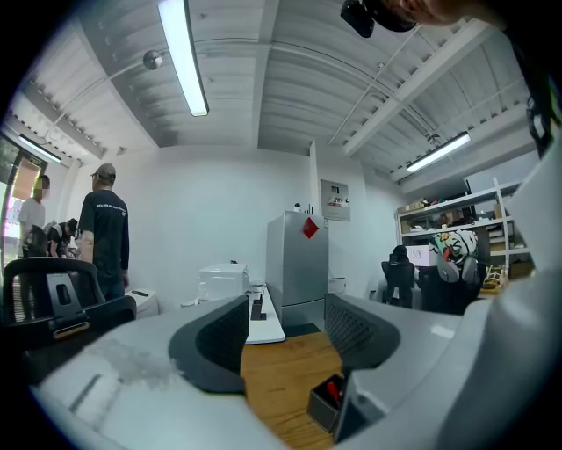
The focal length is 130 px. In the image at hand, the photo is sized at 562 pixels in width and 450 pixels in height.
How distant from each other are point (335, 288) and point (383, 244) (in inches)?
53.70

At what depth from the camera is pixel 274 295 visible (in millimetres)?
1197

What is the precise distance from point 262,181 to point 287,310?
157.7cm

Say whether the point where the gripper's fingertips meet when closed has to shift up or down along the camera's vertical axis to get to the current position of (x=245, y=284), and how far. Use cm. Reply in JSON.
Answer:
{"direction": "down", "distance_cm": 36.7}

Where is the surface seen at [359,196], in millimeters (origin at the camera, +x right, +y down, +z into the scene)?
(1171, -457, 1837)

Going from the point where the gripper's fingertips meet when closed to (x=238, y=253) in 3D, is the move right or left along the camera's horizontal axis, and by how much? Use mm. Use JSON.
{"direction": "left", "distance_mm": 555}

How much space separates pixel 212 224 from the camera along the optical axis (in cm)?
156.0

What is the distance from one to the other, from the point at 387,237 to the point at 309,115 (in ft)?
7.995

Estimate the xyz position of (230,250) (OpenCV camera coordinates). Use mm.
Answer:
(-644, 303, 1554)

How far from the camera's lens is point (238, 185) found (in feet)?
5.578

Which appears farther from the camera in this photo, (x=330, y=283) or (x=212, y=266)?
(x=330, y=283)

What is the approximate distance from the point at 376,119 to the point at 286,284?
7.119ft

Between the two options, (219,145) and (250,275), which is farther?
(219,145)

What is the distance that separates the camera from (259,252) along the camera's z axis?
5.310ft

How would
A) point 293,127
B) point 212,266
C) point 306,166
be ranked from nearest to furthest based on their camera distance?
1. point 212,266
2. point 293,127
3. point 306,166

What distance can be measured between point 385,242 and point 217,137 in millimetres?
3395

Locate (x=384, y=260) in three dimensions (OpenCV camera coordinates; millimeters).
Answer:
(1834, 622, 2024)

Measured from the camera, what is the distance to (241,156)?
5.847ft

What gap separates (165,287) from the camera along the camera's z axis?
130.2cm

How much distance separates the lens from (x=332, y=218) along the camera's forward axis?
166.8 cm

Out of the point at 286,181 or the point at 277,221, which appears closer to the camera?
the point at 277,221

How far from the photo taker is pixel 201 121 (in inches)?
56.81

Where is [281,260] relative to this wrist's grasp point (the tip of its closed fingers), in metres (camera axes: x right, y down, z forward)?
(-0.020, 0.240, 1.000)

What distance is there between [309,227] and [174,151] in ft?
7.657

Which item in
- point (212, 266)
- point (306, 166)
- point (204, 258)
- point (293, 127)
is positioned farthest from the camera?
point (306, 166)

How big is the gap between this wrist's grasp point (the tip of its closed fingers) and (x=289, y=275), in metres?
1.037

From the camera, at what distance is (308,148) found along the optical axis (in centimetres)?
206.0
